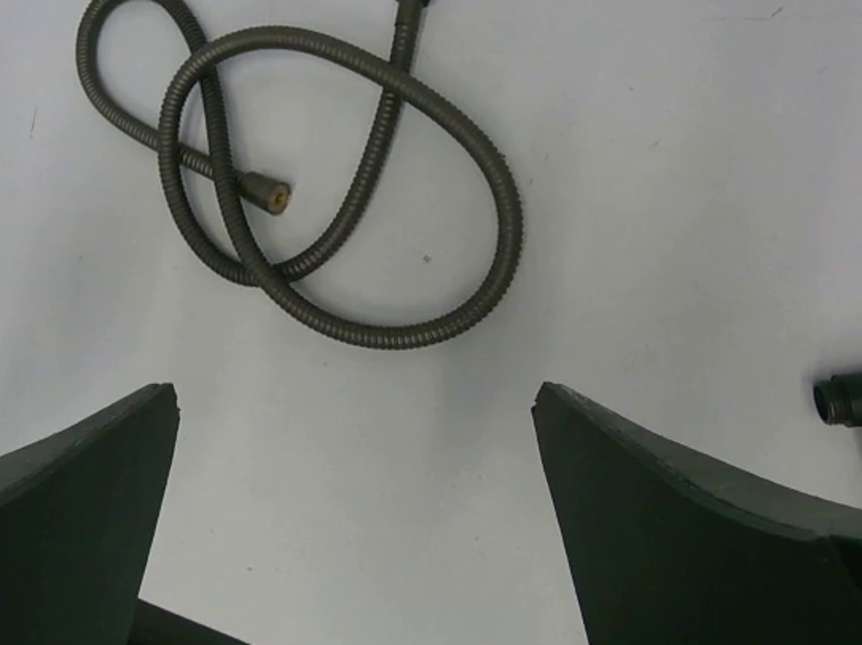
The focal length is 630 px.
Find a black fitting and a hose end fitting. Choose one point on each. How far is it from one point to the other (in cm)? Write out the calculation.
Black fitting: at (838, 395), depth ≈ 27.3 cm
Hose end fitting: at (268, 193), depth ≈ 38.8 cm
Offset across the image ≈ 29.2 cm
Depth offset = 38.8 - 27.3 = 11.5 cm
Distance = √(offset across the image² + depth offset²) = √(29.2² + 11.5²) = 31.4 cm
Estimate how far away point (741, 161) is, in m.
0.308
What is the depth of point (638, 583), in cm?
9.6
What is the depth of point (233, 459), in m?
0.393
